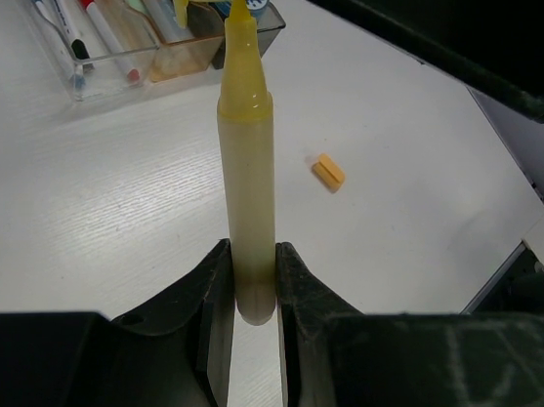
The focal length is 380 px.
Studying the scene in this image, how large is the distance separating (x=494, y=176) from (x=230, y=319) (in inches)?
27.30

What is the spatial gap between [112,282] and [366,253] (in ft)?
0.93

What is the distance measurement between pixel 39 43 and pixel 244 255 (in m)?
0.38

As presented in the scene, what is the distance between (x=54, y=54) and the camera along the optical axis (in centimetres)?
36.8

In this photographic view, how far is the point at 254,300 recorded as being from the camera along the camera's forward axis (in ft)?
0.40

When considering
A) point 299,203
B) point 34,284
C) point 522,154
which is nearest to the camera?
point 34,284

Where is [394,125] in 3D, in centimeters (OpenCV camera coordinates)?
(18.4, -11.7, 57.4)

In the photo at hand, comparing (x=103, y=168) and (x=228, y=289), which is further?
(x=103, y=168)

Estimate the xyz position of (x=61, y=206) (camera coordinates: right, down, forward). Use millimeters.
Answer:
(-181, 3, 325)

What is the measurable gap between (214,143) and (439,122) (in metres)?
0.41

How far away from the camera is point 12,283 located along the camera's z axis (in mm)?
289

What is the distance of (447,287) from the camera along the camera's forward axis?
50.3 cm

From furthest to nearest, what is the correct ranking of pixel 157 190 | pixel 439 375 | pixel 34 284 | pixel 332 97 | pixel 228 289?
pixel 332 97 > pixel 157 190 > pixel 34 284 > pixel 228 289 > pixel 439 375

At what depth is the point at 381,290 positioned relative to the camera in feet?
1.48

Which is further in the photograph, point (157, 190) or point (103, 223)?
point (157, 190)

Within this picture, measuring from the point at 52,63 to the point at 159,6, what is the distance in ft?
0.42

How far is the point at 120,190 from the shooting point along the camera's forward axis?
353 millimetres

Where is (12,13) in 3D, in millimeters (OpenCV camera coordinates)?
(-252, -185, 368)

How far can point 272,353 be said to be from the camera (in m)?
0.05

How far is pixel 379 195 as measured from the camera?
19.91 inches

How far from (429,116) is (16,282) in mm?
599

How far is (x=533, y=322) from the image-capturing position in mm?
36

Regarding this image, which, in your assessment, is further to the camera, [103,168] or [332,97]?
[332,97]
